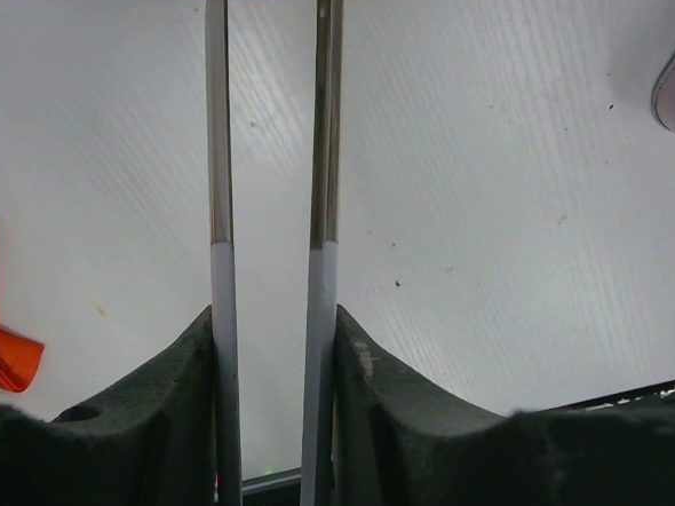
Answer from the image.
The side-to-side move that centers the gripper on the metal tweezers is 0.5 inches right.
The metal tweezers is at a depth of 4.3 inches.
